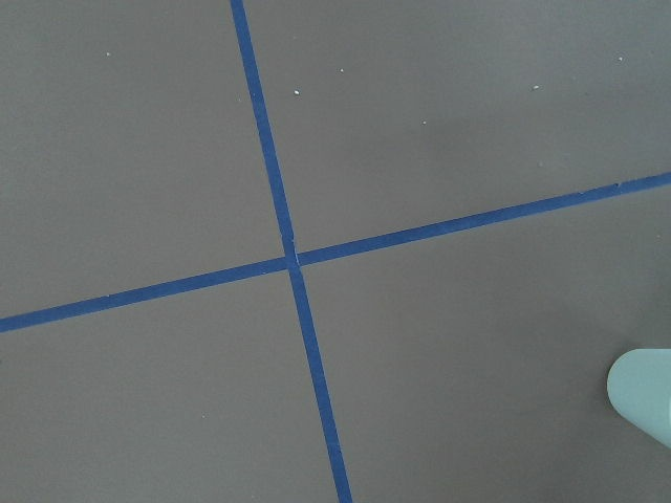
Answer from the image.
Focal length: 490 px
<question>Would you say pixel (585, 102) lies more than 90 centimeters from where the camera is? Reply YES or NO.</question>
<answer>NO</answer>
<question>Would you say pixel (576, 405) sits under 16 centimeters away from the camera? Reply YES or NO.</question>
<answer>NO</answer>
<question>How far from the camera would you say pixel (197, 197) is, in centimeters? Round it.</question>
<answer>37 centimeters</answer>
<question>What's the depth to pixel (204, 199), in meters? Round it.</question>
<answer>0.37 meters</answer>
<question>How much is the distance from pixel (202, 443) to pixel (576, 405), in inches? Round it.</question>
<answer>11 inches</answer>
